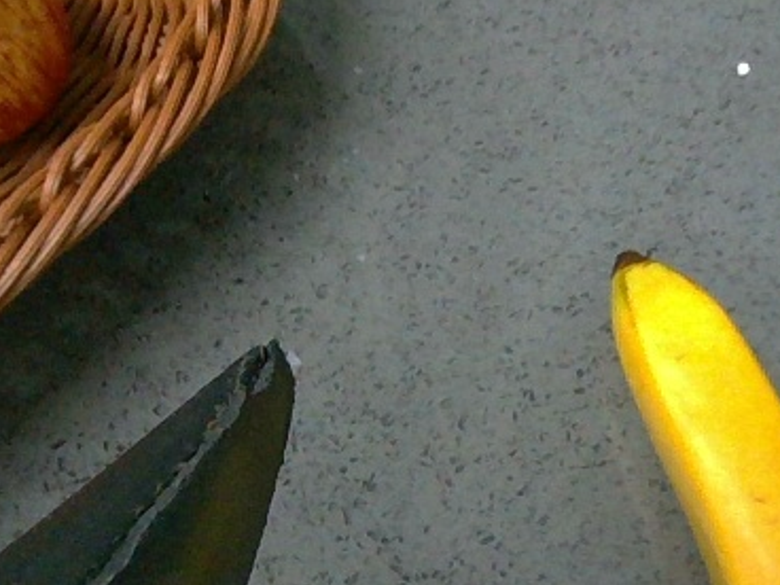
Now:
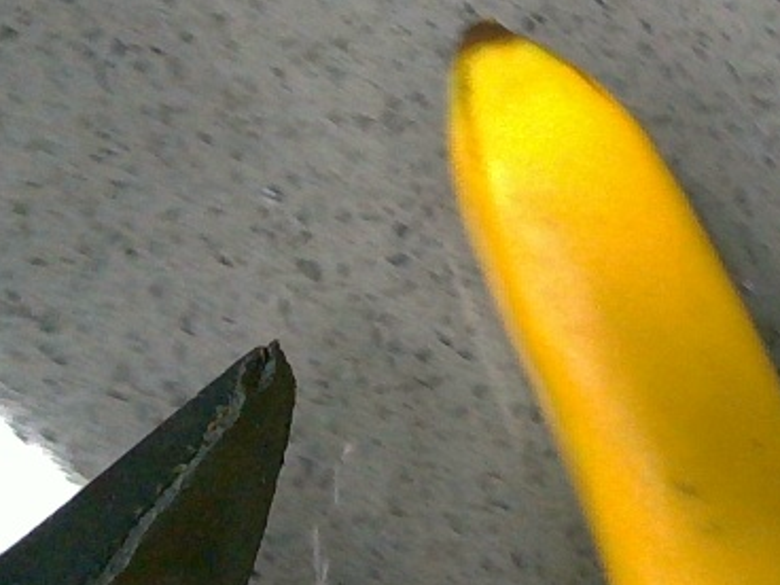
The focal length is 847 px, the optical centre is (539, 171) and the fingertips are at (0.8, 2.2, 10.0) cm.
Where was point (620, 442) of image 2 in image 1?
[717, 477]
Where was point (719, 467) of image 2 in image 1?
[776, 487]
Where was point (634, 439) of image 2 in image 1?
[726, 474]
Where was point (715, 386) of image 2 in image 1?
[773, 445]
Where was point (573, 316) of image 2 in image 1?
[690, 407]
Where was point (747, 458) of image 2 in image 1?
out of view
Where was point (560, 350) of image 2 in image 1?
[682, 426]
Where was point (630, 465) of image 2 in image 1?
[723, 490]
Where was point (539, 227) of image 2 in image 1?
[669, 360]
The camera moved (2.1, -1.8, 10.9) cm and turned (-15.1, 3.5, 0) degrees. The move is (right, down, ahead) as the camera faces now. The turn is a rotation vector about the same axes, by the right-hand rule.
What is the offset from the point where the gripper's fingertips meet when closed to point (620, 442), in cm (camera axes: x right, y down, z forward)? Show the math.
Same point in image 1: (717, 477)
Lens distortion: small
Without the rotation = (717, 477) rotated by (15.1, -3.5, 0) degrees = (655, 240)
Parallax in y = 240 − 442 = -202 px
Pixels from centre = 240 − 171 = 69 px
Depth = (focal length × move down − pixels from centre × move ahead) ÷ parallax = (847 × (-1.8) − 69 × 10.9) ÷ (-202) = (-1524.6 − 752.1) ÷ (-202) = -2276.7 ÷ (-202) = 11.3 cm
Right of the camera = (x − centre x) × depth ÷ focal length = (620 − 539) × 11.3 ÷ 847 = 1.1 cm
Down from the camera = (y − centre y) × depth ÷ focal length = (442 − 171) × 11.3 ÷ 847 = 3.6 cm
Offset = (right, down, depth) − fingertips = (1.1, 3.6, 11.3) − (0.8, 2.2, 10.0) = (0.3, 1.4, 1.3) cm
Between the fingers? maybe
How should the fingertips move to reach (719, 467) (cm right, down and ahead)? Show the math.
Same point in image 1: (776, 487)
Lens distortion: small
Without the rotation = (776, 487) rotated by (15.1, -3.5, 0) degrees = (709, 248)
Parallax in y = 248 − 467 = -219 px
Pixels from centre = 248 − 171 = 77 px
Depth = (focal length × move down − pixels from centre × move ahead) ÷ parallax = (847 × (-1.8) − 77 × 10.9) ÷ (-219) = (-1524.6 − 839.3) ÷ (-219) = -2363.9 ÷ (-219) = 10.8 cm
Right of the camera = (x − centre x) × depth ÷ focal length = (719 − 539) × 10.8 ÷ 847 = 2.3 cm
Down from the camera = (y − centre y) × depth ÷ focal length = (467 − 171) × 10.8 ÷ 847 = 3.8 cm
Offset = (right, down, depth) − fingertips = (2.3, 3.8, 10.8) − (0.8, 2.2, 10.0) = (1.5, 1.6, 0.8) cm
Between the fingers? maybe
